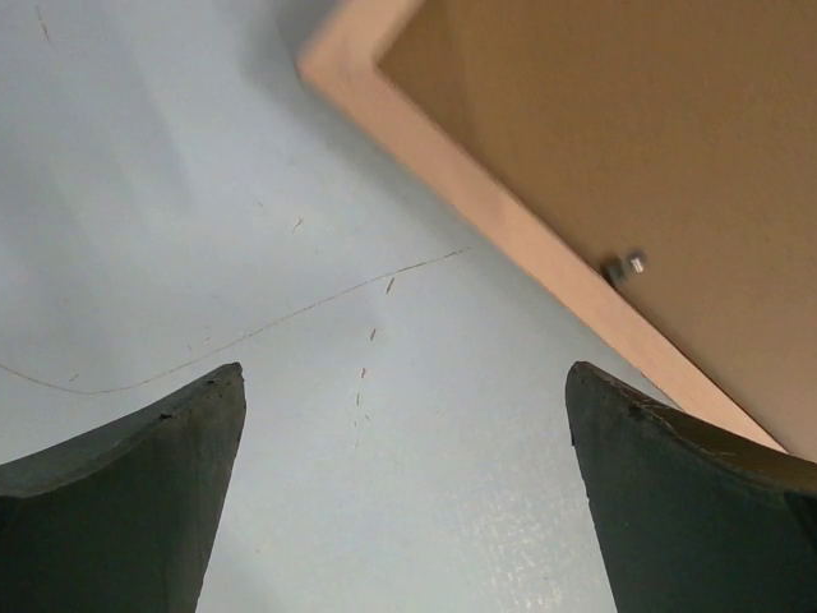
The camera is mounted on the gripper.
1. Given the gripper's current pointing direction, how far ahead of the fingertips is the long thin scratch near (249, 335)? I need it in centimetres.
approx. 3.6 cm
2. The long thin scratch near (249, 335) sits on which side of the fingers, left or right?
left
